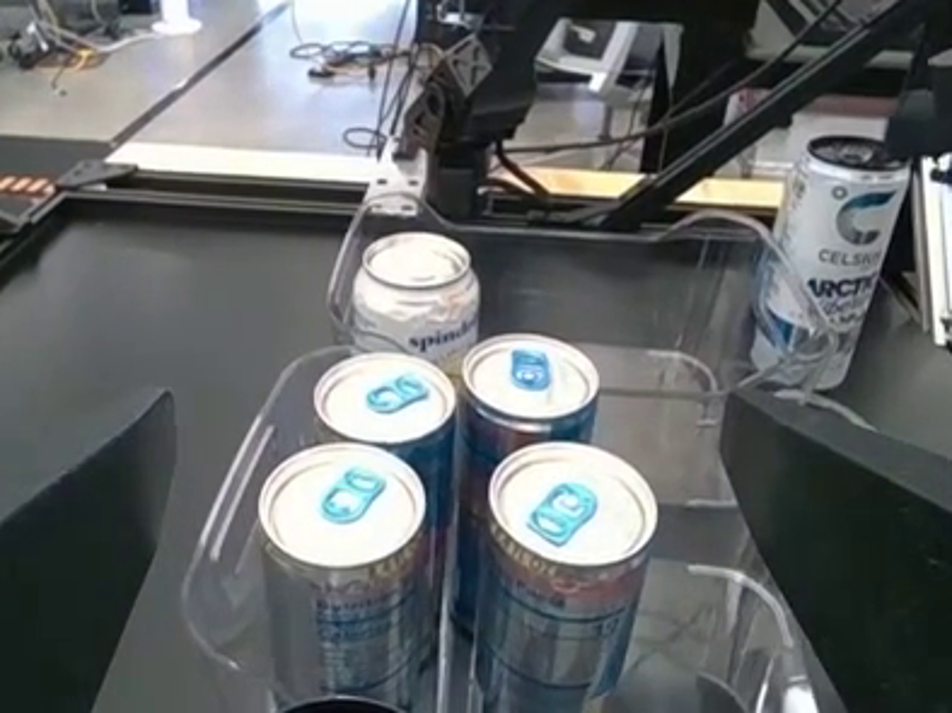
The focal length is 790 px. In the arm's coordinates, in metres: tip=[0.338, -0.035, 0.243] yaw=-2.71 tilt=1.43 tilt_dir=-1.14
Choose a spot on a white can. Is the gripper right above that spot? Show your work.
White can: at (832, 259)
Going straight down, the gripper lands: below the picture
Error right in the picture ~ 0.248 m
Error up in the picture ~ 0.326 m
Picture right, in the arm's axes = (cos(yaw), sin(yaw)) = (cos(-2.71), sin(-2.71)) = (-0.908, -0.418)
Picture up, in the arm's axes = (-sin(yaw), cos(yaw)) = (0.418, -0.908)
Move = error right * picture right + error up * picture up = 0.248 * (-0.908, -0.418) + 0.326 * (0.418, -0.908) = (-0.089, -0.400) m
Target = tip + move = (0.338, -0.035) + (-0.089, -0.400) = (0.249, -0.435) m
Length of the move = sqrt((-0.089)**2 + (-0.400)**2) = 0.410 m
Lined up (within 0.02 m)? 0.410 >= 0.02, so no
